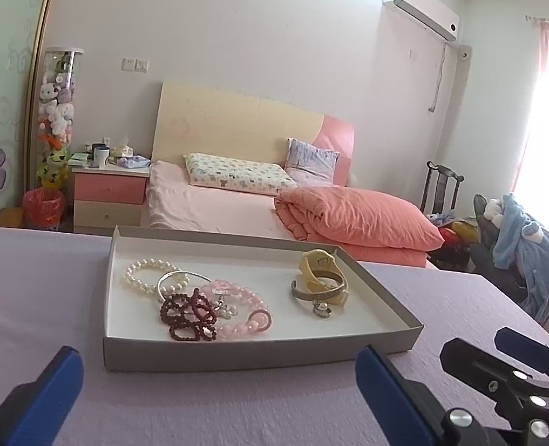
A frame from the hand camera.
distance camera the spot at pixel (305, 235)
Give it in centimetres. 144.4 cm
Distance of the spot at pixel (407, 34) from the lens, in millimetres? 2475 mm
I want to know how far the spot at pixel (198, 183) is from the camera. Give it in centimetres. 181.5 cm
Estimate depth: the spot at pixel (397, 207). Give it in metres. 1.484 m
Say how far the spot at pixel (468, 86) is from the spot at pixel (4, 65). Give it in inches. 143.0 in
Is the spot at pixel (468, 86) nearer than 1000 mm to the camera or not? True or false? false
